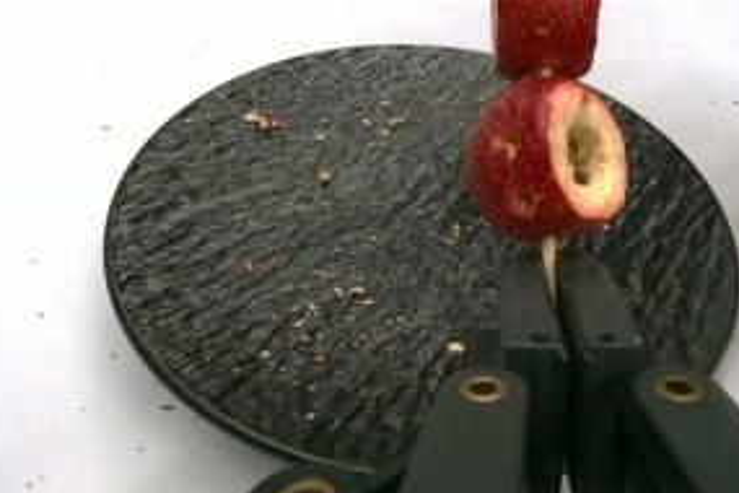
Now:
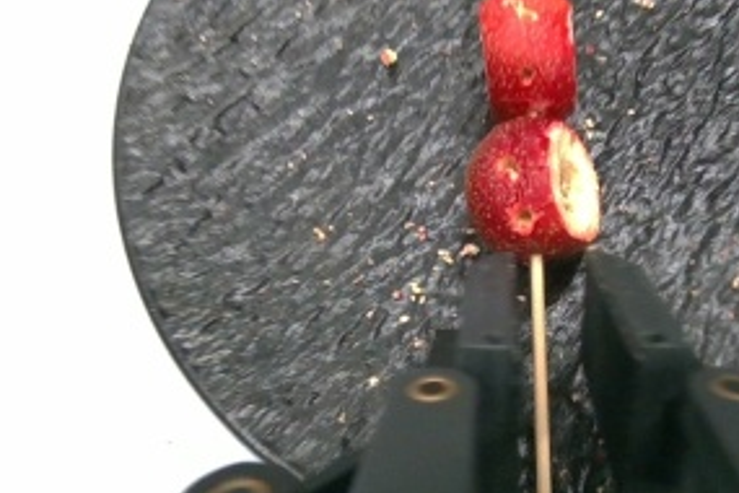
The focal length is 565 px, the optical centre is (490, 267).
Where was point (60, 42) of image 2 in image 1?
[89, 151]
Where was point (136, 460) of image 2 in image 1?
[52, 422]
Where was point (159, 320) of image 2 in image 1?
[117, 294]
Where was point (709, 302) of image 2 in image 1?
hidden
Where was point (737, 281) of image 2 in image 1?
hidden
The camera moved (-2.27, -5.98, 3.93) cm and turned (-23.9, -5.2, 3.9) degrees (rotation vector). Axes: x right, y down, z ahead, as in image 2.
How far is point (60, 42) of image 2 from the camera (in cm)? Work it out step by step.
Match in image 1: (89, 151)
Lens distortion: small
Without the rotation = (89, 151) rotated by (23.9, 5.2, -3.9) degrees = (83, -85)
Shift in y = -85 - 42 = -127 px
Pixels from centre = -85 - 267 = -352 px
Depth = (focal length * move down - pixels from centre * move ahead) / shift = (565 * (-5.98) - (-352) * 3.93) / (-127) = (-3378.7 - (-1383.36)) / (-127) = -1995.34 / (-127) = 15.7 cm
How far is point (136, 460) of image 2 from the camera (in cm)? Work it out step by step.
Match in image 1: (52, 422)
Lens distortion: small
Without the rotation = (52, 422) rotated by (23.9, 5.2, -3.9) degrees = (144, 205)
Shift in y = 205 - 460 = -255 px
Pixels from centre = 205 - 267 = -62 px
Depth = (focal length * move down - pixels from centre * move ahead) / shift = (565 * (-5.98) - (-62) * 3.93) / (-255) = (-3378.7 - (-243.66)) / (-255) = -3135.04 / (-255) = 12.3 cm
